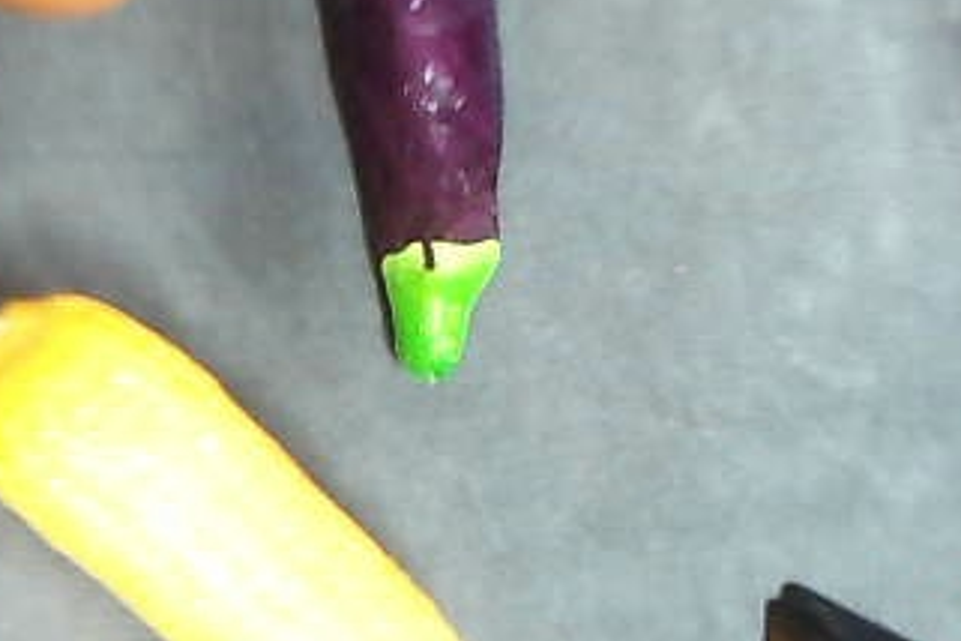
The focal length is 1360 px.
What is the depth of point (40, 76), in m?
0.281
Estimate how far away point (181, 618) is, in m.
0.242
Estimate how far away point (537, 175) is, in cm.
32.9
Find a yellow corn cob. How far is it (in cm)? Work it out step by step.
Position in the image: (94, 426)
Edges: (163, 636), (303, 473)
Span in the image = √((303 − 163)² + (636 − 473)²) = 215 px
Actual span ≈ 3.9 cm
Depth = focal length × actual span ÷ span in the image = 1360 × 3.9 ÷ 215 = 24.7 cm
